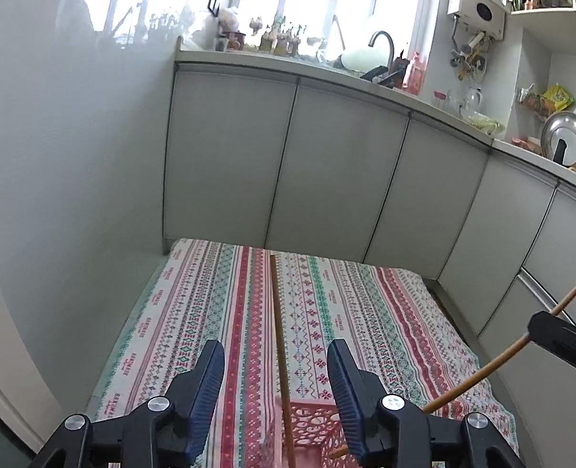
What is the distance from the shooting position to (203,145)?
94.0cm

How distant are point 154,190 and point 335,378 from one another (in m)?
0.96

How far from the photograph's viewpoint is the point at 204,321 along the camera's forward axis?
42.3 cm

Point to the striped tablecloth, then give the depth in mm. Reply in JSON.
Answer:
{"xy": [239, 333], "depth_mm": 418}

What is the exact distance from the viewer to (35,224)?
0.33 meters

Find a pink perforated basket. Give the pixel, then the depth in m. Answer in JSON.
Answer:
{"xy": [308, 452], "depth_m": 0.256}

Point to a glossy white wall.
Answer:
[24, 166]

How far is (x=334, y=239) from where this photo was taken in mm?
1125

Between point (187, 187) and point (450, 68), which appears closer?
point (187, 187)

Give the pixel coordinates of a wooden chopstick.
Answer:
(279,357)

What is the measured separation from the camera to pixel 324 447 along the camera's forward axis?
0.25 meters

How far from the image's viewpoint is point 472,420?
0.194ft

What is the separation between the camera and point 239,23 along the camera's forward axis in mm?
1206

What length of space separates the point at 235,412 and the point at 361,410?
279 mm

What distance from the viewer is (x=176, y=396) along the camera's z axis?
73 millimetres

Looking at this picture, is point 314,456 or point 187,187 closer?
point 314,456

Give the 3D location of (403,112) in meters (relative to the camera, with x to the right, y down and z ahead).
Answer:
(0.404, -0.441, 0.920)

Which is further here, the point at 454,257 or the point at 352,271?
the point at 454,257

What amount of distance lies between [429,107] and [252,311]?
924mm

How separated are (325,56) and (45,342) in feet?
5.39

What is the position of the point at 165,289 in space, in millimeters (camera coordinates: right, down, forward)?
(-209, 92, 464)
